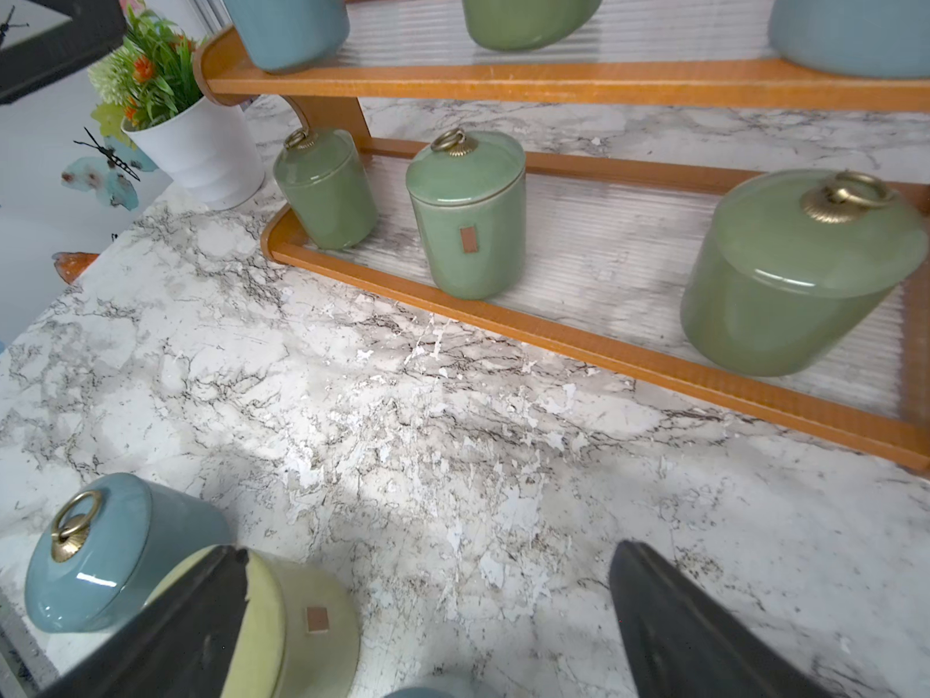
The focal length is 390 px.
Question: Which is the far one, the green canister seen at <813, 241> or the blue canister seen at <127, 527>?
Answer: The blue canister

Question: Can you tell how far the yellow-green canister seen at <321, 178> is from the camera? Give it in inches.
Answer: About 12.4in

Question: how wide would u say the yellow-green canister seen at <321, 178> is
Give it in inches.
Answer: About 2.8in

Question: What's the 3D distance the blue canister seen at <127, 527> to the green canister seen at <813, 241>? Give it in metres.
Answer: About 0.357m

